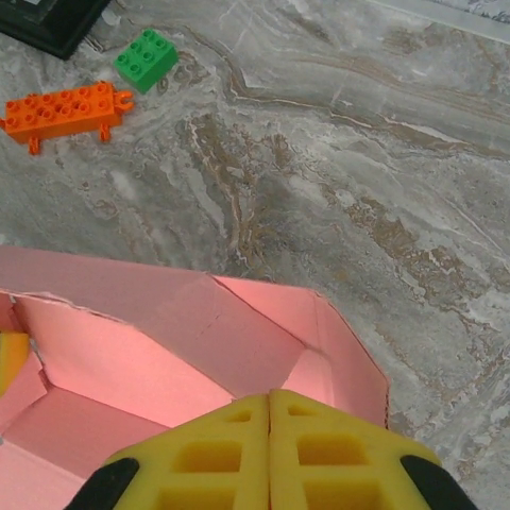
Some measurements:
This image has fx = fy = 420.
- Please tell me the depth of the green brick at x=145, y=58 as seen from the camera. I need it in m. Roughly is fine.
- Approx. 0.36 m
- How wide do my fingers need to spread to hold the green brick at x=145, y=58 in m? Roughly is fine.
- Approx. 0.05 m
- how far away is the green brick at x=145, y=58 from the orange brick at x=60, y=112
I need it in m. Roughly is fine.
- Approx. 0.09 m
